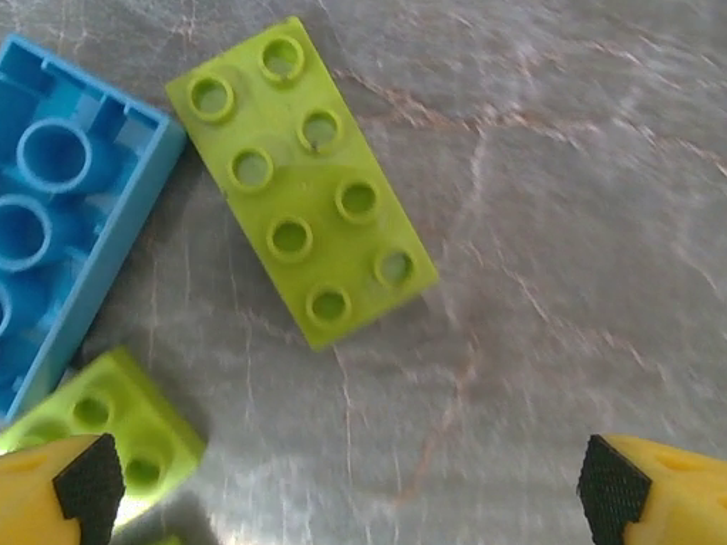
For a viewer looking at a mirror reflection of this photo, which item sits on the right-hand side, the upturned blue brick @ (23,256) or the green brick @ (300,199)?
The upturned blue brick

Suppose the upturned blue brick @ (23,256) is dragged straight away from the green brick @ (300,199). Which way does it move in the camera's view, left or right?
Left

